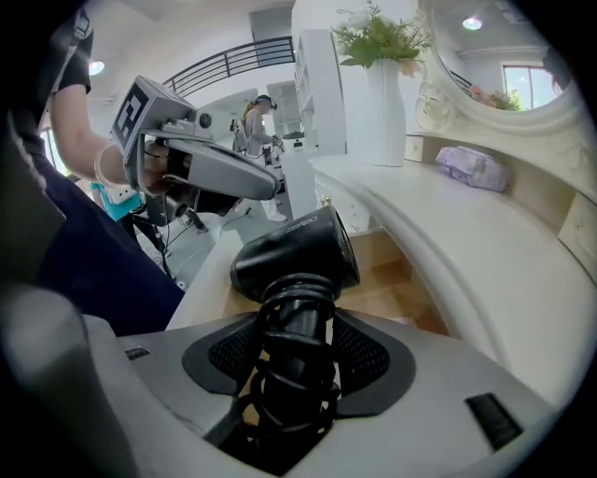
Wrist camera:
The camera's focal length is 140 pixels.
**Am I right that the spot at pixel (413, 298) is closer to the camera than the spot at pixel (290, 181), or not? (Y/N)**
Y.

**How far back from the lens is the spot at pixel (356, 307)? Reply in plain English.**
It's 0.181 meters away.

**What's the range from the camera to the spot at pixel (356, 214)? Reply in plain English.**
Somewhere near 0.243 meters.

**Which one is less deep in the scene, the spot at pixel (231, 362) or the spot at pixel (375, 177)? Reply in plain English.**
the spot at pixel (231, 362)

